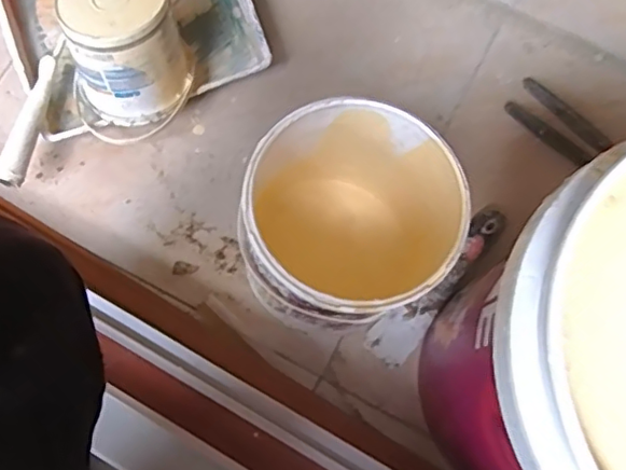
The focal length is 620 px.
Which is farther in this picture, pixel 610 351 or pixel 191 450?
pixel 191 450

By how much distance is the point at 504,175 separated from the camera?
0.724 m

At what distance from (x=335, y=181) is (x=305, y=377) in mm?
210

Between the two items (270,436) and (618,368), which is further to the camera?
(270,436)

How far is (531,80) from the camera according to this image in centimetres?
76.4

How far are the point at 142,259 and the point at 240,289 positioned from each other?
4.43 inches

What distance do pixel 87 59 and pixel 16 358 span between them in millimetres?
363

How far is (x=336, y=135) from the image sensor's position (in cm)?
58.4

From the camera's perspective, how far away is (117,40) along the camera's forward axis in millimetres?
544

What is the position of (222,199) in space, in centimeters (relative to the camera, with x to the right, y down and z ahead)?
(-10.5, -3.8, 68.1)

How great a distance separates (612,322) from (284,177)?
1.234ft

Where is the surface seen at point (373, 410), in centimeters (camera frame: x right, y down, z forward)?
(5.7, 18.0, 63.5)

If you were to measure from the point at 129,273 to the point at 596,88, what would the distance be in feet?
1.874

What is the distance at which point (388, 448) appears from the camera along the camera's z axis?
0.622 m

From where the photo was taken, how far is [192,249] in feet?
2.177

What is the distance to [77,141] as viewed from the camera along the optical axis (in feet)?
2.220

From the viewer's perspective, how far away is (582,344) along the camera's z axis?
0.385 metres

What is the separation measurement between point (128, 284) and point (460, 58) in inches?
18.29

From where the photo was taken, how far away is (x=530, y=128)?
742 mm

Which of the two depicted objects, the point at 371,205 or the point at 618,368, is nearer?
the point at 618,368

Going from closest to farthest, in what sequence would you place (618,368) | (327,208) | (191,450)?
(618,368), (191,450), (327,208)

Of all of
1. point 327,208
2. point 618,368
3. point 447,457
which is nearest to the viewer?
point 618,368

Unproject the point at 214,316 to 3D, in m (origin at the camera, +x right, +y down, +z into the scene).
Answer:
(-0.107, 0.087, 0.641)
